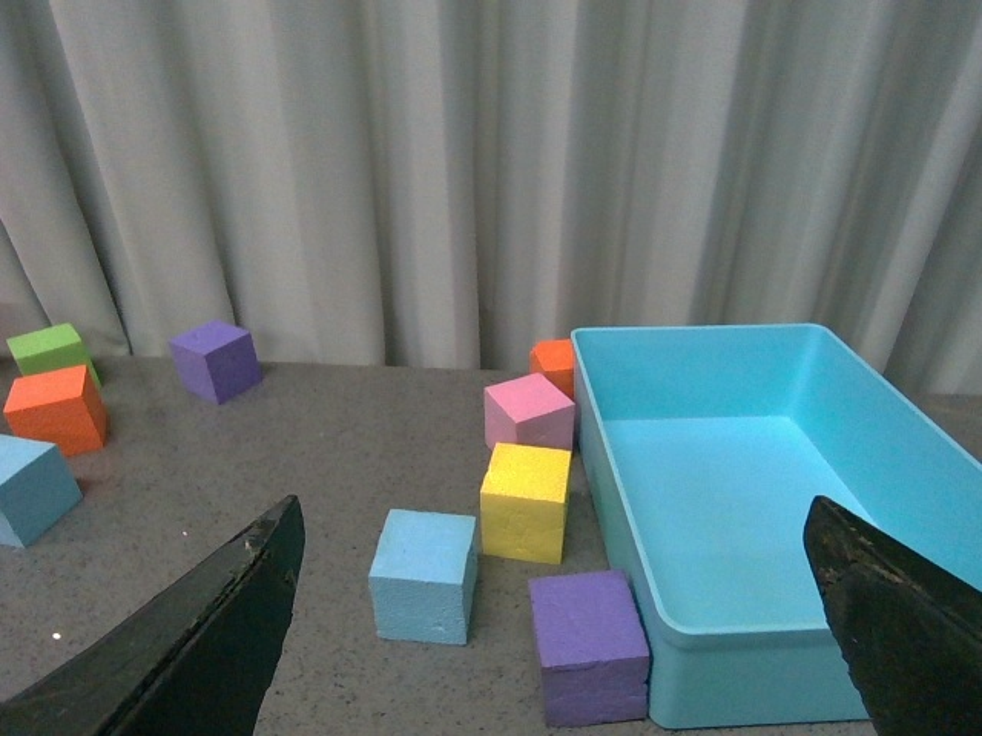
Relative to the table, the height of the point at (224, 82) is 29.8cm.
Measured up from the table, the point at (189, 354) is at 5.3cm.
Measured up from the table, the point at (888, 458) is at 5.9cm.
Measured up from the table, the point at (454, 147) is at 24.1cm.
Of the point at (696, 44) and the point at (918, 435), the point at (918, 435) is lower.
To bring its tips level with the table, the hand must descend 28.4cm.
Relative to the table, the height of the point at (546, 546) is 1.9cm.
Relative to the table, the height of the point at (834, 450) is 2.1cm.
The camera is 35.5cm above the table.
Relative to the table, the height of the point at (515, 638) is 0.0cm.
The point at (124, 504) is 0.0cm above the table.
